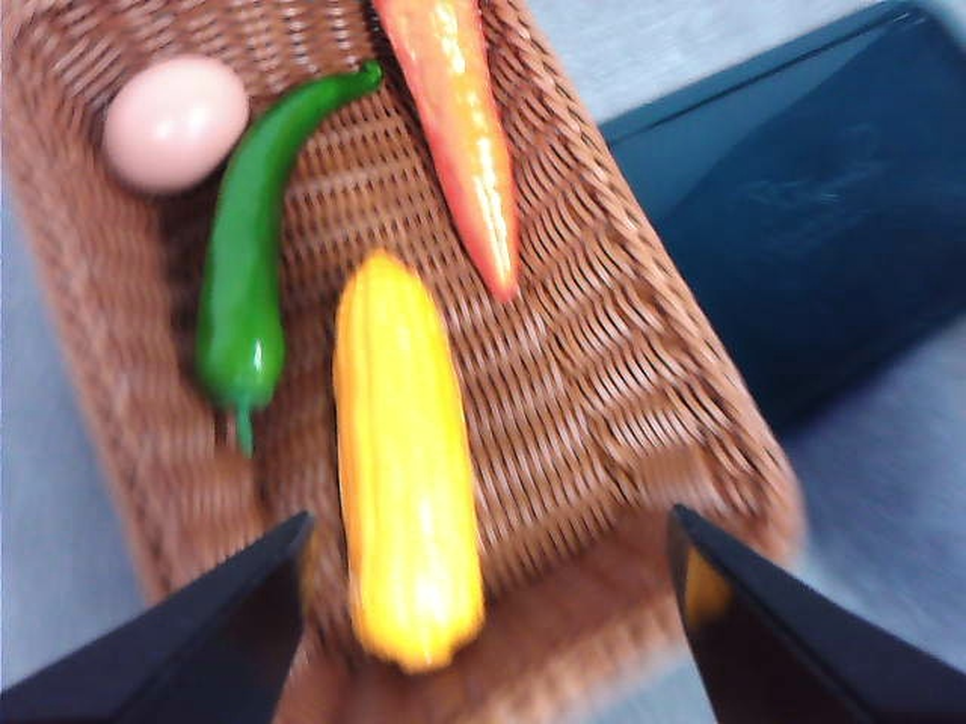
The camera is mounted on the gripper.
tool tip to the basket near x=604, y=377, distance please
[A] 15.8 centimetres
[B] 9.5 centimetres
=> [A]
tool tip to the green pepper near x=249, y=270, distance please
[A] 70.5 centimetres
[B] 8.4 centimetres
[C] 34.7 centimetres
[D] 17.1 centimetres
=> [D]
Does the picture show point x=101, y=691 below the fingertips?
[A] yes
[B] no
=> [A]
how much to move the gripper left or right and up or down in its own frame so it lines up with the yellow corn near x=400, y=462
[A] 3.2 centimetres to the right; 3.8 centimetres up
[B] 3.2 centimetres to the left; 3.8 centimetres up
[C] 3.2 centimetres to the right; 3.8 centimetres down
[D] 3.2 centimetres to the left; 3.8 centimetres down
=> [D]
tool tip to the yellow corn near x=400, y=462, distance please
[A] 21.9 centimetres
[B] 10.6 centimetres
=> [B]
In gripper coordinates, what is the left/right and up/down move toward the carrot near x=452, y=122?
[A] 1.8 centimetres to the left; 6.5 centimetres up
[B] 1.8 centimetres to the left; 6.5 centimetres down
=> [A]
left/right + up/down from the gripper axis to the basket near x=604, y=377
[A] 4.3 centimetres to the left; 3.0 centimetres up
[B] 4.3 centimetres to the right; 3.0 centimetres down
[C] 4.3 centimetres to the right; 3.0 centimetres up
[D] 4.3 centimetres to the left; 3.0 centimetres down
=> [B]
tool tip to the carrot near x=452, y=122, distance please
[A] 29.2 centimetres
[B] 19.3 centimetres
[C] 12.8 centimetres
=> [B]
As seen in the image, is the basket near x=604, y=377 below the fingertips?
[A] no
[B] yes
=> [A]
